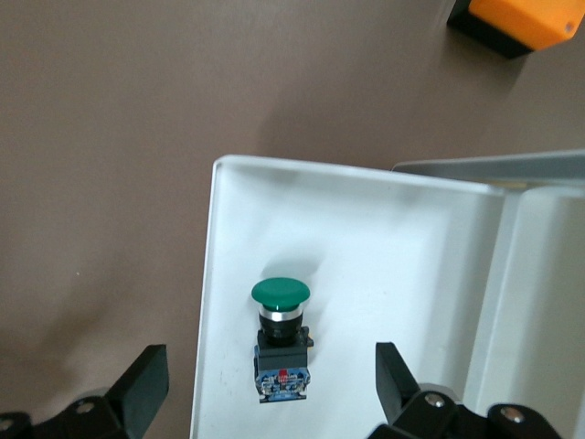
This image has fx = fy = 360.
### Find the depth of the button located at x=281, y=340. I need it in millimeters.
232 millimeters or so.

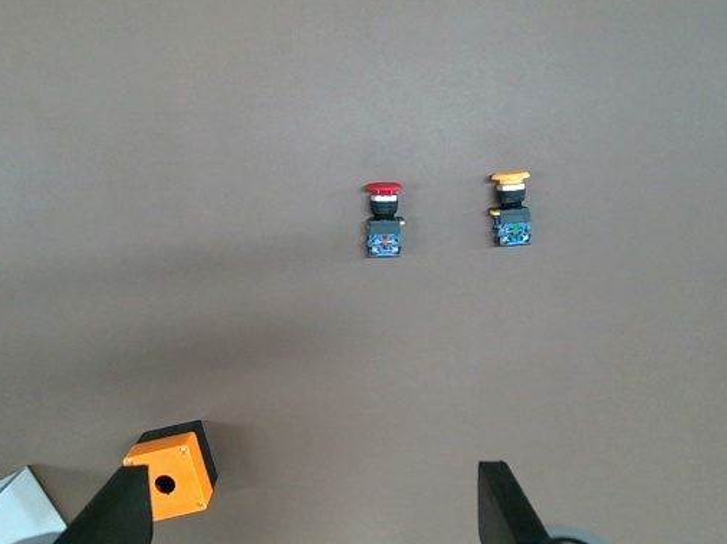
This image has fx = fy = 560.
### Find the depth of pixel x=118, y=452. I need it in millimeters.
636 millimeters or so.

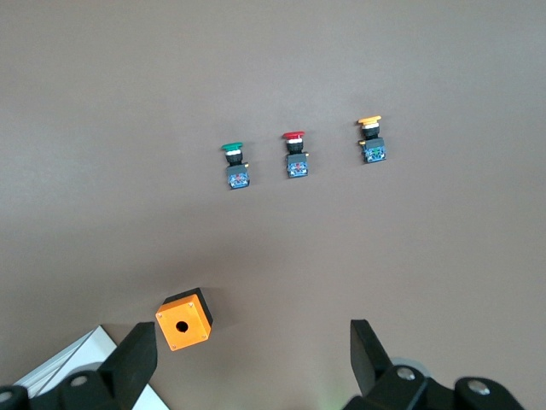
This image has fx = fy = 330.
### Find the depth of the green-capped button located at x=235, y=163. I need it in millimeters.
577 millimeters or so.

